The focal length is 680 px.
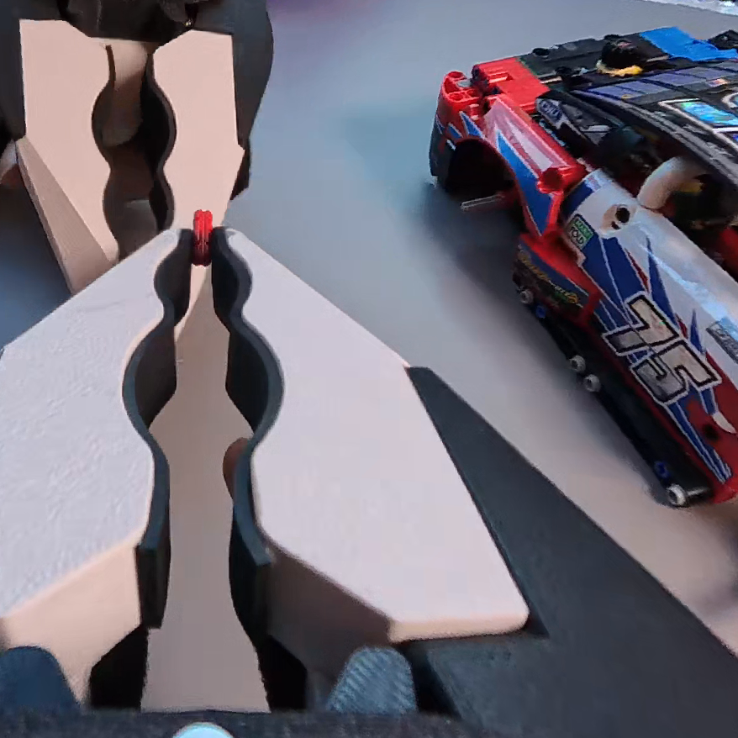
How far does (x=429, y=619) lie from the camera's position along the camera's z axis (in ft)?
0.23

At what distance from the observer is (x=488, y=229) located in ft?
0.96

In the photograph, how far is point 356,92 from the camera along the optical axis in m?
0.35

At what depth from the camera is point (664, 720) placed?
0.07m

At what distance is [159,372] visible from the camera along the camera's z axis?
0.10 m

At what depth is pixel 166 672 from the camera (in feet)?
0.58

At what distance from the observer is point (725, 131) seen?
0.719 feet
